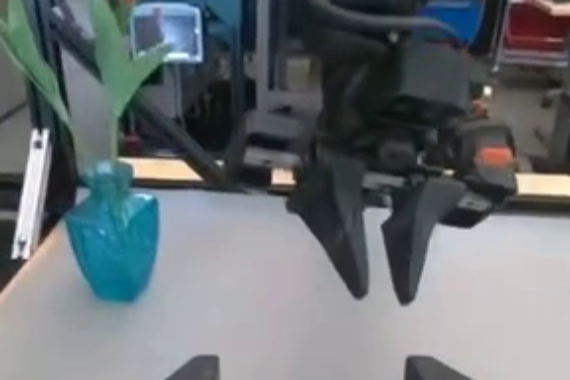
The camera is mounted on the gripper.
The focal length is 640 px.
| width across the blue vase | 3.3 inches |
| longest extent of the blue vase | 5.2 inches |
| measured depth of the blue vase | 22.6 inches |
